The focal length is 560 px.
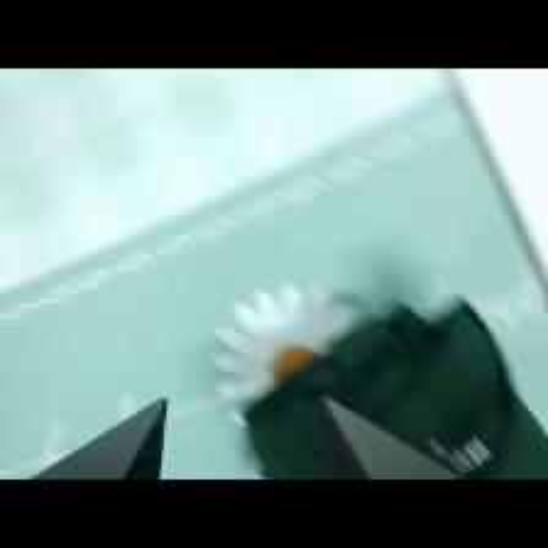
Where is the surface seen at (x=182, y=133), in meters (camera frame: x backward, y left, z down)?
(-0.421, 0.042, -0.129)

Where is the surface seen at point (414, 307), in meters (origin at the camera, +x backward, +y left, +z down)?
(-0.398, -0.125, 0.002)

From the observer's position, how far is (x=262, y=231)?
415 mm

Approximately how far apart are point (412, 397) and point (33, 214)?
31.6 centimetres

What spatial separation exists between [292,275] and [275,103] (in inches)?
4.93

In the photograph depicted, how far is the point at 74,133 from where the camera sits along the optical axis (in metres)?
0.436

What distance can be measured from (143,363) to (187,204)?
0.417ft

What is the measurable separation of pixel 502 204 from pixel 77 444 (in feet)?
1.193

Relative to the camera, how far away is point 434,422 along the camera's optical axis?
0.351 m

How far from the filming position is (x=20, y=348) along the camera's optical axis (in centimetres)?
45.4

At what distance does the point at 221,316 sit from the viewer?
42.3cm

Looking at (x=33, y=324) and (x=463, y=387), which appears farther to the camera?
(x=33, y=324)

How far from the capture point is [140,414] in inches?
6.90

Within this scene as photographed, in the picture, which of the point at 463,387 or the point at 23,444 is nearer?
the point at 463,387

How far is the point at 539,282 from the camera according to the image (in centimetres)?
38.4

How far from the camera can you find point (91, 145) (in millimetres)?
434

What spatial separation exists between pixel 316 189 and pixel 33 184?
22.3 cm

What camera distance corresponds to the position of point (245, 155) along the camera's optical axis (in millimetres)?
414

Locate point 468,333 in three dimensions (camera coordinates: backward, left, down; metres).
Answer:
(-0.350, -0.144, 0.018)

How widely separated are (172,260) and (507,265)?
239mm
